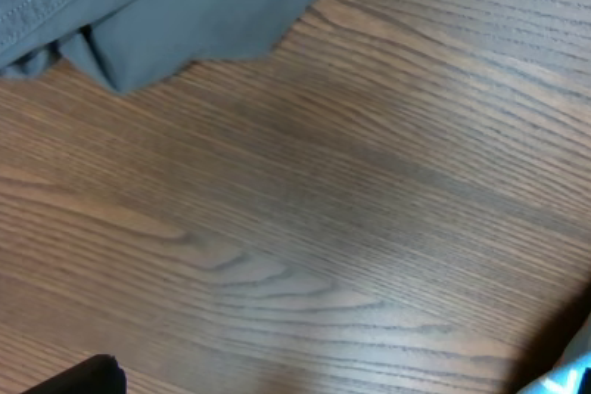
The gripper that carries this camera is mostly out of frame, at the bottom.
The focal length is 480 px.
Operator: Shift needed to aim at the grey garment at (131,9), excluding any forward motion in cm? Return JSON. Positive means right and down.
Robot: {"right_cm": -9.6, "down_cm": -6.1}
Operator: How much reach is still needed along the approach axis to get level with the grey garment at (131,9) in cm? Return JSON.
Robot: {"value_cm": 15.4}
